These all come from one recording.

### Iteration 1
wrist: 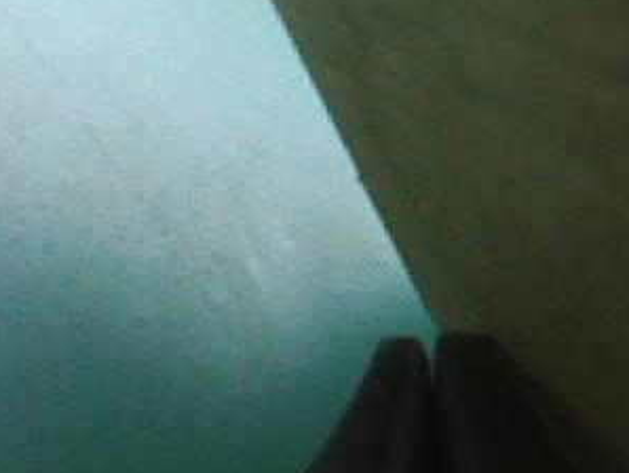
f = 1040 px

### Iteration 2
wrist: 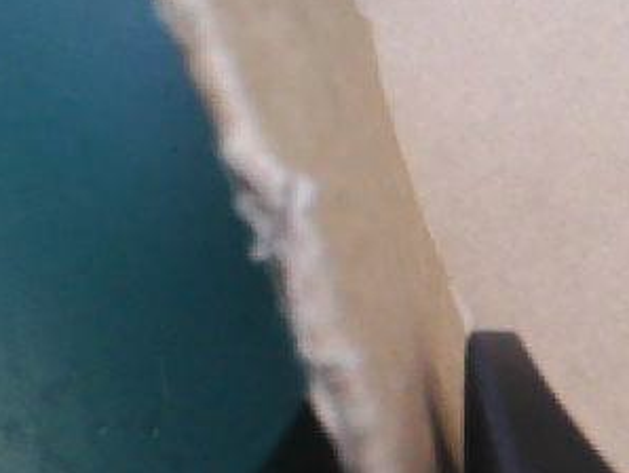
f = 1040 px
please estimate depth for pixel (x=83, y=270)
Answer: The range from the camera to pixel (x=83, y=270) is 0.200m.
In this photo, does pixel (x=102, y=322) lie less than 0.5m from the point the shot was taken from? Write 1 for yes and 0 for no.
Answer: 1
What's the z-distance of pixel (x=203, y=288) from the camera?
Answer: From the lens, pixel (x=203, y=288) is about 0.200m away.
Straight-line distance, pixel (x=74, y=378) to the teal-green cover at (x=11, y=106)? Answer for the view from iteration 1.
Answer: The actual distance between pixel (x=74, y=378) and the teal-green cover at (x=11, y=106) is close to 0.097m.
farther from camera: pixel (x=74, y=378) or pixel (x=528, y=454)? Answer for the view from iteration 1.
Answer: Comparing how far pixel (x=74, y=378) and pixel (x=528, y=454) are from the camera, the farther is pixel (x=74, y=378).
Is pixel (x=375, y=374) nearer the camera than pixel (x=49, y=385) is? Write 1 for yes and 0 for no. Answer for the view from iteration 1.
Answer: 1
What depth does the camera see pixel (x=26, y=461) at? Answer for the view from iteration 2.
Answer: The depth of pixel (x=26, y=461) is 0.208m.
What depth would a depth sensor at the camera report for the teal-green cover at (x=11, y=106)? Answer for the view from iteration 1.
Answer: The camera sees the teal-green cover at (x=11, y=106) at a depth of 0.370m.
